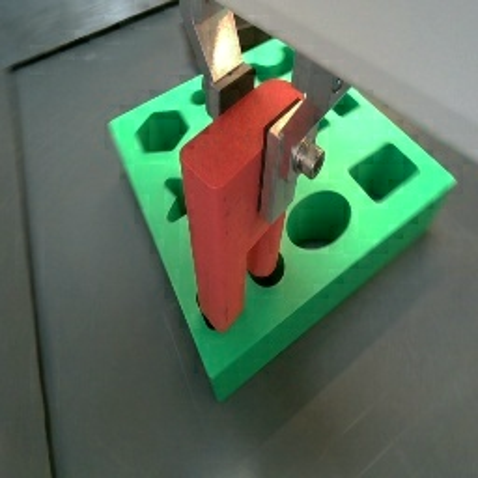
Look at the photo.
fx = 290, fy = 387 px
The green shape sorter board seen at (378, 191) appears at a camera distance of 29 cm.
